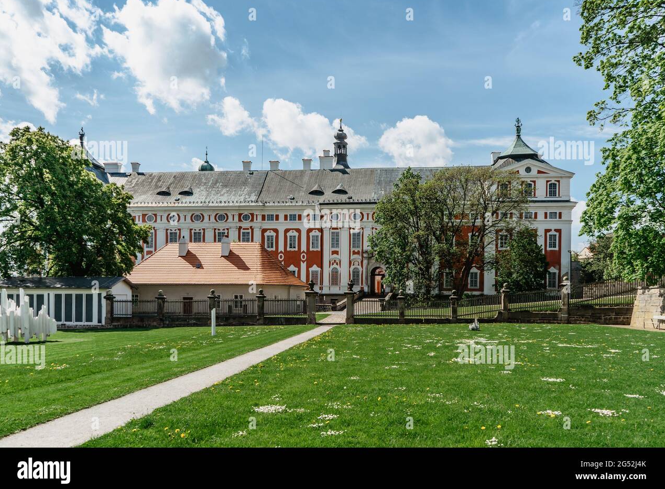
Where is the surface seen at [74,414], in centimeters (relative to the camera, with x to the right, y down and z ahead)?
(-385, 253, 716)

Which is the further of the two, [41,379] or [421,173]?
[421,173]

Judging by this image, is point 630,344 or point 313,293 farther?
point 313,293

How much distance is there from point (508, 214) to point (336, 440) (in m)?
40.1

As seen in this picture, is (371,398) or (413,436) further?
(371,398)

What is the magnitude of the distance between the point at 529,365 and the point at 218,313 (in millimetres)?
22113

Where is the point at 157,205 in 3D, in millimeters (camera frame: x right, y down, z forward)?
(-22297, -5016, 61270)

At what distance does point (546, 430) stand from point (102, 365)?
10415 millimetres

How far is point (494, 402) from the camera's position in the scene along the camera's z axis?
23.5ft

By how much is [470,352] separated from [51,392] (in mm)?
10095

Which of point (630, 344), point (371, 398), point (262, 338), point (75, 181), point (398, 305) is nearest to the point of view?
point (371, 398)

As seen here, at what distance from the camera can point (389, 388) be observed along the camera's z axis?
27.6 ft

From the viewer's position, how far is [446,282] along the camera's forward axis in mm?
54777

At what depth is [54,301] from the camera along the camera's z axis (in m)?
29.6

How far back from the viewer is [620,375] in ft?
31.2

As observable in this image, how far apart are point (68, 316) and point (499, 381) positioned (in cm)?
2832

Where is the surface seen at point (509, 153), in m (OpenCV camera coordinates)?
(20.72, -10.70, 56.45)

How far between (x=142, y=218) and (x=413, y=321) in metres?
45.3

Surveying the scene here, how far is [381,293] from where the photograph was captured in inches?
2209

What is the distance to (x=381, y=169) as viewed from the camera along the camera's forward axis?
207 ft

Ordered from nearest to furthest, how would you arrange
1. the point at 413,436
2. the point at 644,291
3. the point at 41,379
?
the point at 413,436 < the point at 41,379 < the point at 644,291

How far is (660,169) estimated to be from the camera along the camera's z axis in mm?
18139

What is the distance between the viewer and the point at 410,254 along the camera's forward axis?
131 ft
